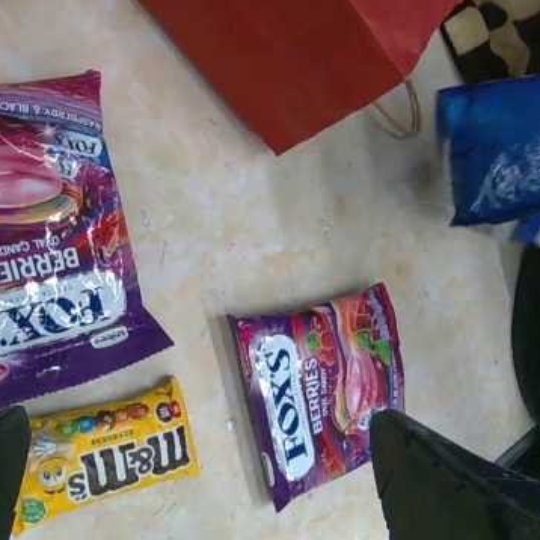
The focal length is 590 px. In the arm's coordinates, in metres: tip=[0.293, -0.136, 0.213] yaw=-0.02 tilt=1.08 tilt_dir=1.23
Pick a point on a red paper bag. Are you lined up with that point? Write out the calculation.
Red paper bag: pixel (297, 58)
Where the gripper would land, going straight down: (21, 423)
Error right in the image ≈ 0.126 m
Error up in the image ≈ 0.203 m
Image right, in the arm's axes = (cos(yaw), sin(yaw)) = (cos(-0.02), sin(-0.02)) = (1.000, -0.020)
Image up, in the arm's axes = (-sin(yaw), cos(yaw)) = (0.020, 1.000)
Move = error right × image right + error up × image up = 0.126 × (1.000, -0.020) + 0.203 × (0.020, 1.000) = (0.130, 0.200) m
Goal = tip + move = (0.293, -0.136) + (0.130, 0.200) = (0.423, 0.064) m
Length of the move = √(0.130² + 0.200²) = 0.239 m
Lined up (within 0.02 m)? 0.239 ≥ 0.02, so no
